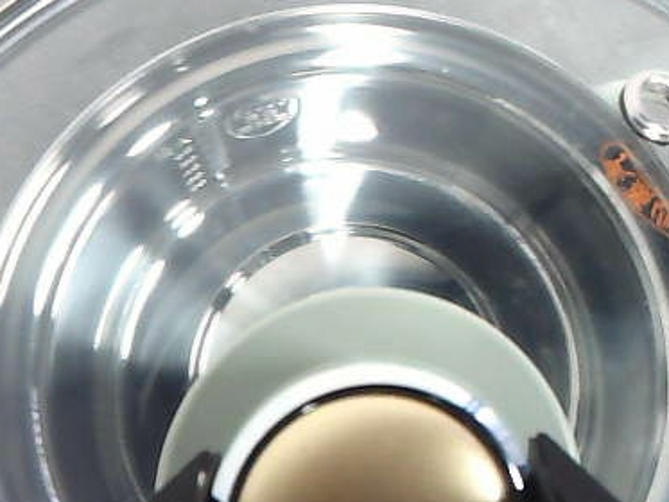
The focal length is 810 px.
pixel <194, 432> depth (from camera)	13.0 centimeters.
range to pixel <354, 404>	10.9 centimeters.
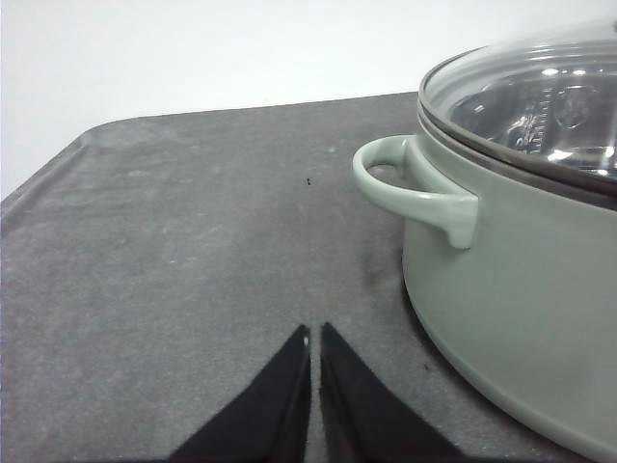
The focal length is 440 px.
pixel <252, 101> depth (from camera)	72.1 centimeters.
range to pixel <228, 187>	48.0 centimeters.
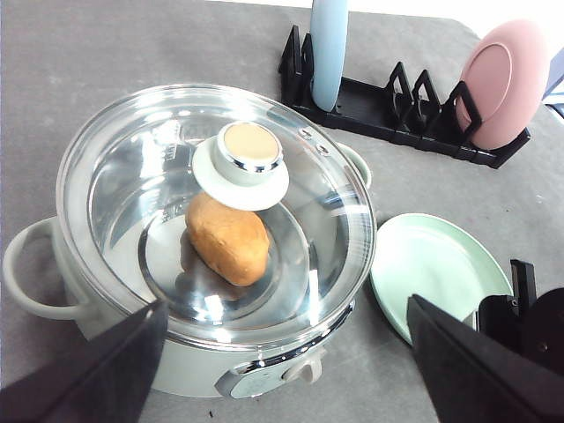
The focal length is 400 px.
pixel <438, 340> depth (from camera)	10.3 centimeters.
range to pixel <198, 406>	34.6 centimeters.
